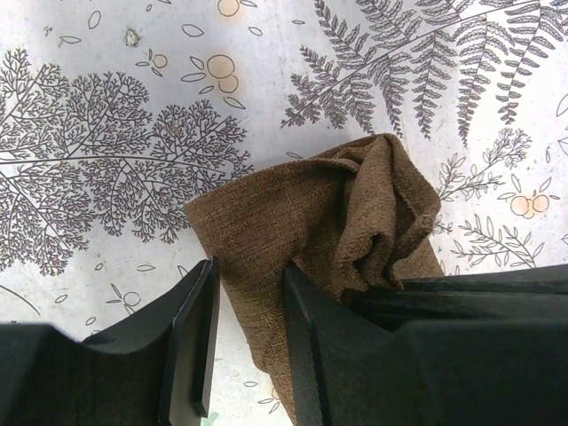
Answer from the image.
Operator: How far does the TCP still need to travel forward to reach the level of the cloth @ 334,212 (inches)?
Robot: approximately 0.6 in
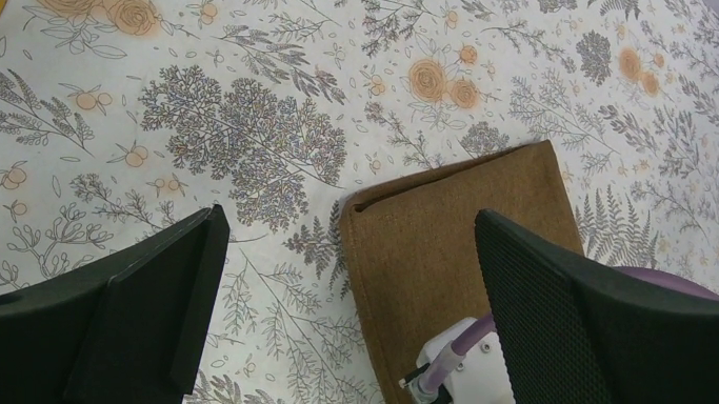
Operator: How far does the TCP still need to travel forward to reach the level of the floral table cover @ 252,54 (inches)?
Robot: approximately 7.7 in
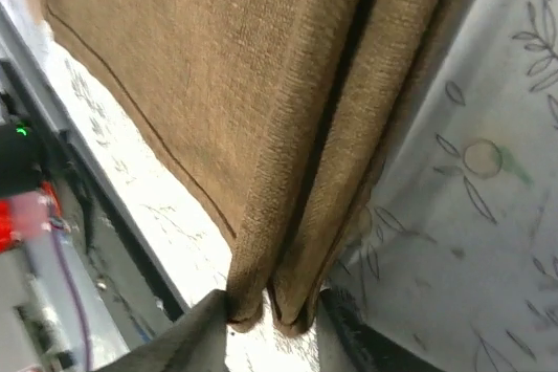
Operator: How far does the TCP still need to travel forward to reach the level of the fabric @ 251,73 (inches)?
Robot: approximately 1.8 in
